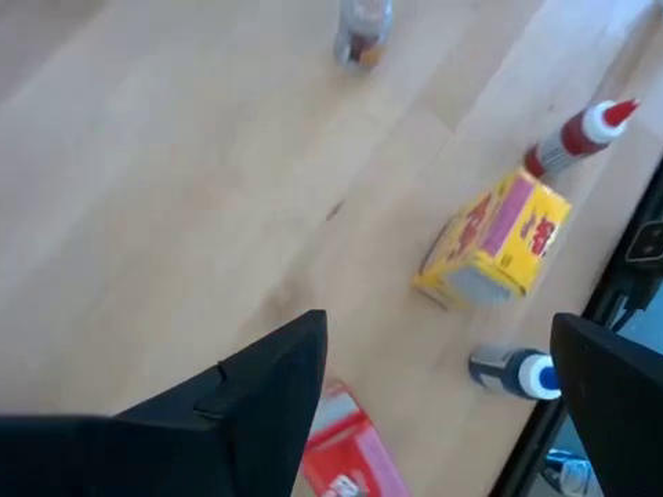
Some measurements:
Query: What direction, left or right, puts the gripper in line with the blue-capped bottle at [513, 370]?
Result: right
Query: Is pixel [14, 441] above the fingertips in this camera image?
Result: no
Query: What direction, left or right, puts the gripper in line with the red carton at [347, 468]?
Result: left
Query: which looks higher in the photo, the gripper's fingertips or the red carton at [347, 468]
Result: the gripper's fingertips
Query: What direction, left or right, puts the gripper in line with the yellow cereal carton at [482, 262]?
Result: right
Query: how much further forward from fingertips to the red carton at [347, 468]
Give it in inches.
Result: 2.9
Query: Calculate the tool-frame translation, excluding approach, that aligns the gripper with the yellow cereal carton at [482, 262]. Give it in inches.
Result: right 1.5 and down 1.5
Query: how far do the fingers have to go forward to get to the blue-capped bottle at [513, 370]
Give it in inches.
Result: 6.2
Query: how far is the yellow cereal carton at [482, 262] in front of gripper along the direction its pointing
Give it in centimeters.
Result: 14.2
